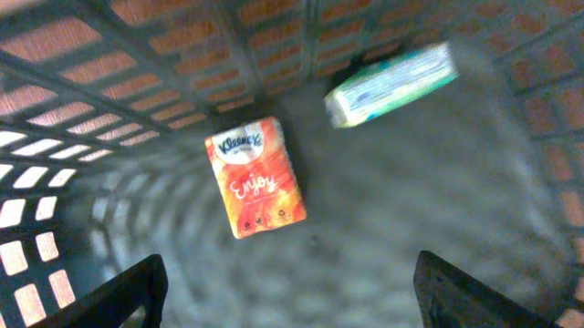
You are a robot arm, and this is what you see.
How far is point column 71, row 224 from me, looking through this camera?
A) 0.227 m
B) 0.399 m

A)

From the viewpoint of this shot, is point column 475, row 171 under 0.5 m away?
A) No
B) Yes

B)

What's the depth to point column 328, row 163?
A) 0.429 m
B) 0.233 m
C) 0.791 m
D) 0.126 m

B)

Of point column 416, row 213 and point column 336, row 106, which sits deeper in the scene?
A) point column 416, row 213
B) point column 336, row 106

A)

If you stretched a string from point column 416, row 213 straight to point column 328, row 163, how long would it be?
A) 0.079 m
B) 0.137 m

A)

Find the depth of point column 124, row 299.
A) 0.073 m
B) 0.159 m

A)

